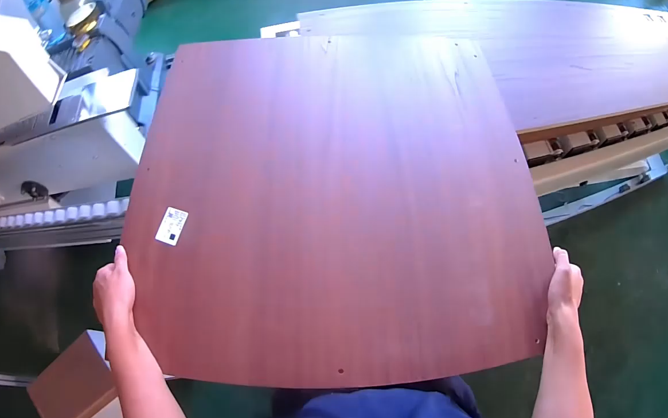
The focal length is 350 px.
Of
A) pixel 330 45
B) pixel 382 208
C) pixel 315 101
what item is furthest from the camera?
pixel 330 45

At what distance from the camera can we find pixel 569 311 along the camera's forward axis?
16.63 inches

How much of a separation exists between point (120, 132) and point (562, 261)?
1036mm

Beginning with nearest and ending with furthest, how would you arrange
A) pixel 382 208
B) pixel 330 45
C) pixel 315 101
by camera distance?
pixel 382 208 → pixel 315 101 → pixel 330 45

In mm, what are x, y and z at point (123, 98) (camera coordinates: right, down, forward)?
(-721, -348, 1000)

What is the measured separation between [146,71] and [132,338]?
1.06m

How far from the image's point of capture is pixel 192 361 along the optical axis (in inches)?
17.80

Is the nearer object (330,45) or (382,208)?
(382,208)

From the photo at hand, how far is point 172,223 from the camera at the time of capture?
0.54 meters

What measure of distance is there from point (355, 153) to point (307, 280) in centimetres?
23.3

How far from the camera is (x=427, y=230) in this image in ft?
1.78

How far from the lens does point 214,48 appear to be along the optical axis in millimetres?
715

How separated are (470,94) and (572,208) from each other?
4.183 feet

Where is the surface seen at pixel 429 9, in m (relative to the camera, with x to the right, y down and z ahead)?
(0.271, -0.539, 0.832)

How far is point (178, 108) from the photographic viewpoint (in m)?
0.65

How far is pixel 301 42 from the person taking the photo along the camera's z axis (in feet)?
2.36

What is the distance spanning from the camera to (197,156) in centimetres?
59.9

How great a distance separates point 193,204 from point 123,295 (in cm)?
19.6

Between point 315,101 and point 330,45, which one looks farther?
point 330,45

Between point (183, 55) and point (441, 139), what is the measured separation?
60.1 centimetres

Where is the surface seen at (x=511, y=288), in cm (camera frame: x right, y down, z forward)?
(27.9, 13.7, 50.2)

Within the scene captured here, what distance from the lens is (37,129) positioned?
68.0cm
